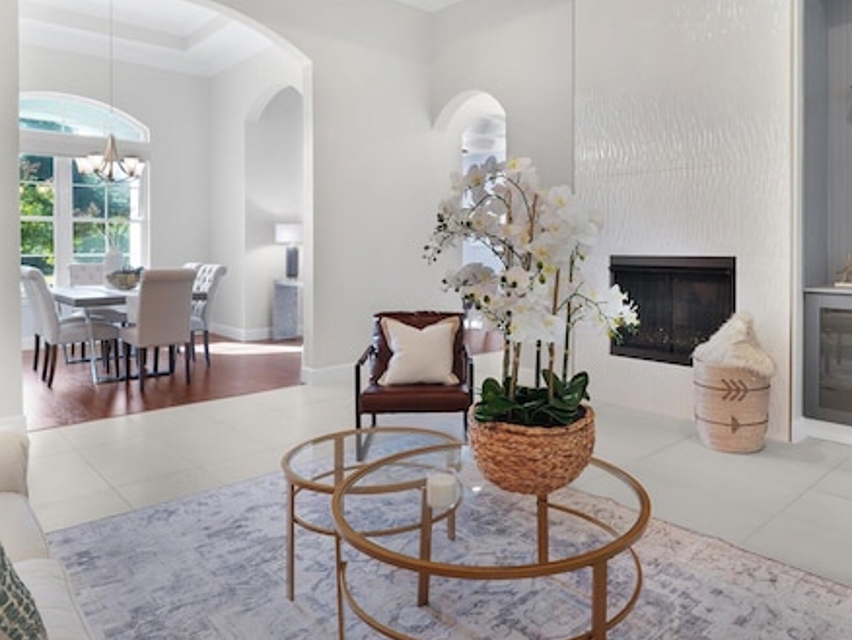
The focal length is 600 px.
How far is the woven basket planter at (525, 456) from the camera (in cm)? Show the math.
Endpoints: (470, 450), (594, 450)
Physical size ≈ 34.0 cm
Size in the image = 594 − 470 = 124 px
Distance from the camera = focal length × physical size ÷ size in the image = 600 × 34.0 ÷ 124 = 164.5 cm
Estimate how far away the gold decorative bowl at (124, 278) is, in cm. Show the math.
Endpoints: (105, 279), (141, 277)
Physical size ≈ 34.3 cm
Size in the image = √((141 − 105)² + (279 − 277)²) = 36 px
Distance from the camera = focal length × physical size ÷ size in the image = 600 × 34.3 ÷ 36 = 571.7 cm
